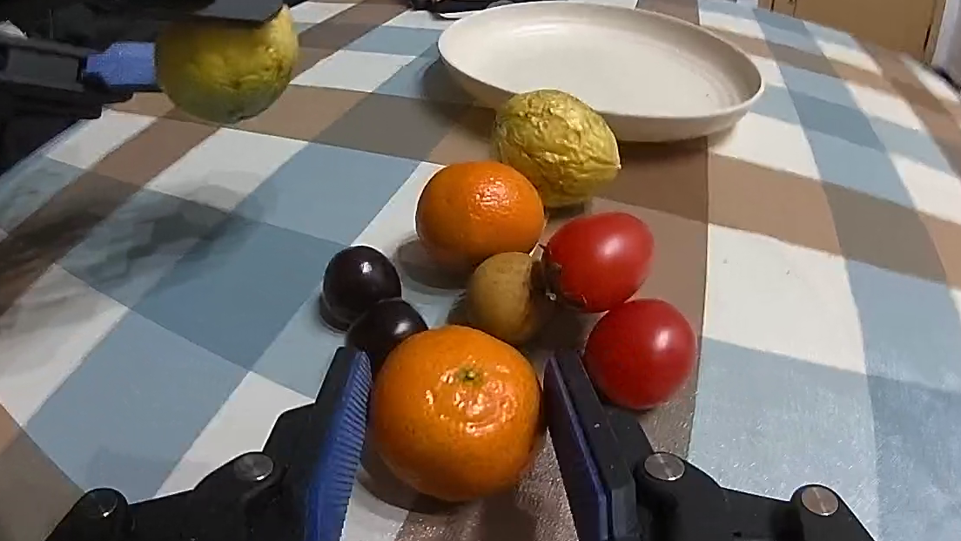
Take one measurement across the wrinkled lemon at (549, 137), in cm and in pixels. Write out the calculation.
Actual span ≈ 5.2 cm
Opposite edges: (510, 98), (602, 191)
Span in pixels = √((602 − 510)² + (191 − 98)²) = 131 px
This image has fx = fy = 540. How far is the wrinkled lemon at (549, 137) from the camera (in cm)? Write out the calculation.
Depth = focal length × actual span / span in pixels = 540 × 5.2 / 131 = 21.4 cm
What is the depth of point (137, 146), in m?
0.289
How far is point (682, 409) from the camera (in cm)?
14.7
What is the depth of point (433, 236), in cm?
17.6
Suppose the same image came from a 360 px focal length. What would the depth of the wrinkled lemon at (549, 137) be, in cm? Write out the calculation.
Depth = focal length × actual span / span in pixels = 360 × 5.2 / 131 = 14.3 cm
